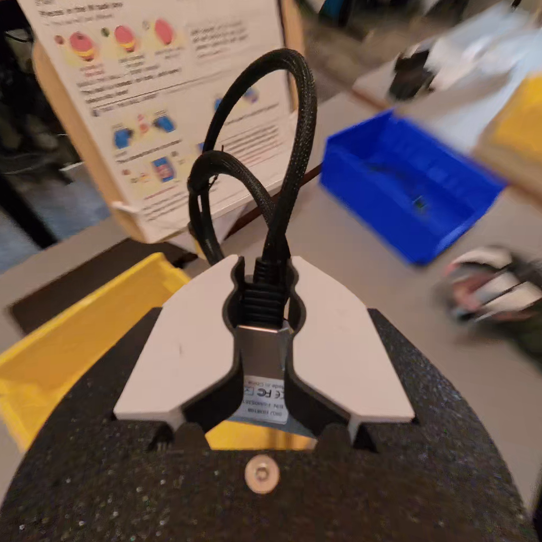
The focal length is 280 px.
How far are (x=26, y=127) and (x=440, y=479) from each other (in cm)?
214.1

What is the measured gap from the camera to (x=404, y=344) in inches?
3.16

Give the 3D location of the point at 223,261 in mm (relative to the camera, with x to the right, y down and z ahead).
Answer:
(-21, -4, 118)

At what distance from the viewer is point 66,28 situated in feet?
0.853

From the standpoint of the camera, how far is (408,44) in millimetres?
2862

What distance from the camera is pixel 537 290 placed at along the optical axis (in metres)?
0.397

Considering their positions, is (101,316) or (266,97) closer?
(101,316)

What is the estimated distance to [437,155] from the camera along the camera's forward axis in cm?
60.1

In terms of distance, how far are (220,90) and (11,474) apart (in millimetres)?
519

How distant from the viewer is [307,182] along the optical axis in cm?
63.3

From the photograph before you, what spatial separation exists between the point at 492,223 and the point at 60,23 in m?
0.787

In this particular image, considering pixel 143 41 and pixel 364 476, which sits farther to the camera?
pixel 143 41

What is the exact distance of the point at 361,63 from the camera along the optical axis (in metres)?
2.573

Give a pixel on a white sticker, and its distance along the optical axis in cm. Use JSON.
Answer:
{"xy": [264, 402], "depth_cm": 12.3}

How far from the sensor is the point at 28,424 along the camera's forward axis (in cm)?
25.3

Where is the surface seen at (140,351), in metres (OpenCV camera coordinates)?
(-0.036, 0.022, 0.075)

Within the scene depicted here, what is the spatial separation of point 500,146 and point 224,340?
1001mm

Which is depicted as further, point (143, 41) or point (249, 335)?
point (143, 41)
